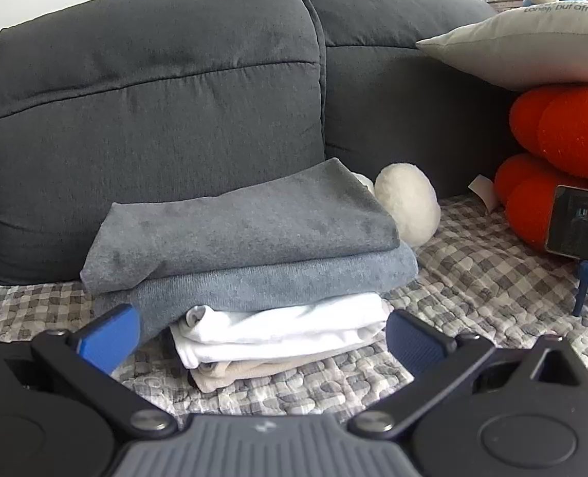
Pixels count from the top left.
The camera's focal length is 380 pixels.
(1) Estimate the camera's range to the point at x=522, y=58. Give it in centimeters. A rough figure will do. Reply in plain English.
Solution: The camera sees the point at x=522, y=58 at a depth of 42 centimeters.
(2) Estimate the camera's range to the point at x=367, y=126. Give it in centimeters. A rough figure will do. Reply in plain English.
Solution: The camera sees the point at x=367, y=126 at a depth of 58 centimeters.
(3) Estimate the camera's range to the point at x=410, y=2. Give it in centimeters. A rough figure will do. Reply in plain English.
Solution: The camera sees the point at x=410, y=2 at a depth of 60 centimeters.
